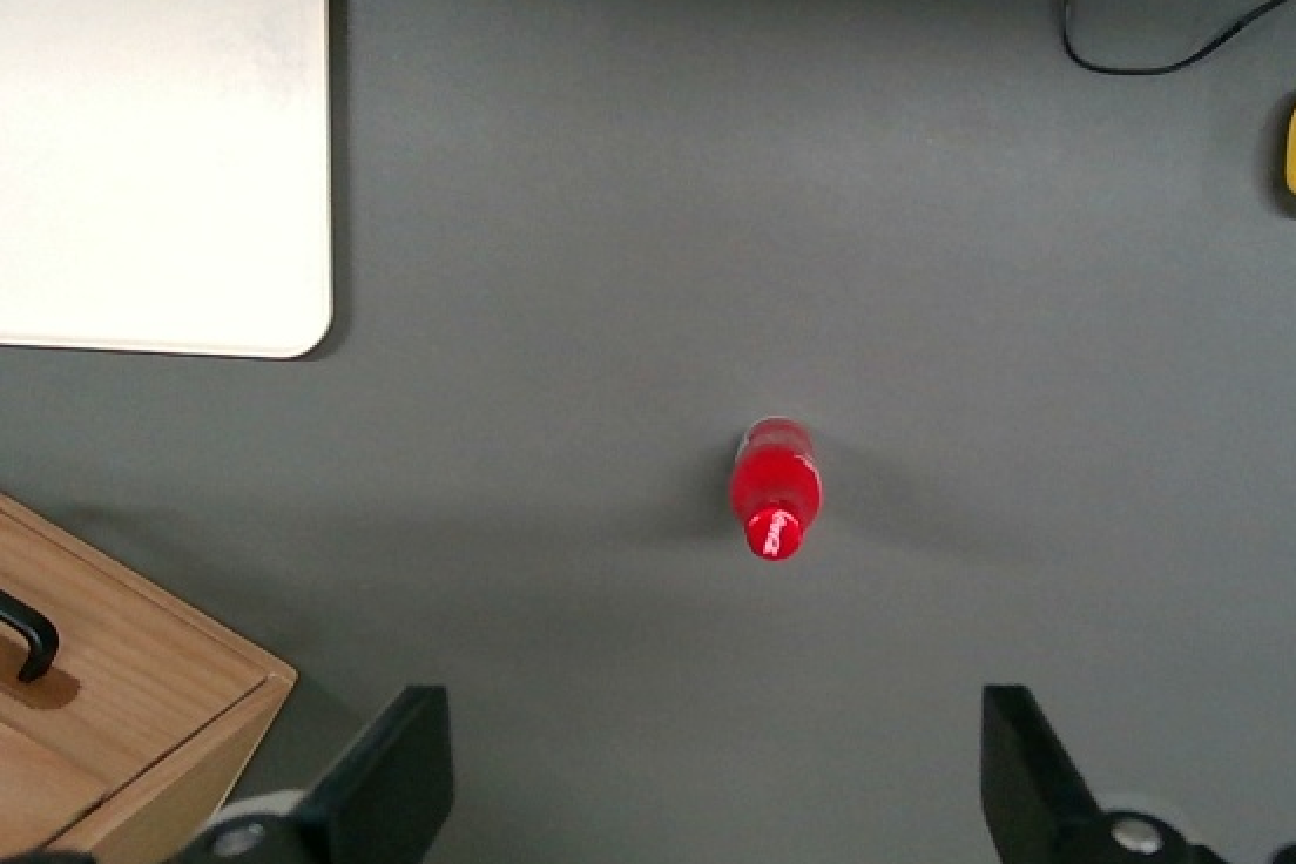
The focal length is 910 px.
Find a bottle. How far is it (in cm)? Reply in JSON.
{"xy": [775, 494], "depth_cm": 45.4}
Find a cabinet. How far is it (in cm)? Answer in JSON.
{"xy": [118, 710], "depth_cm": 51.8}
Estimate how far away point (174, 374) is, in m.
0.613
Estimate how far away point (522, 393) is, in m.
0.613
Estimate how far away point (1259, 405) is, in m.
0.610
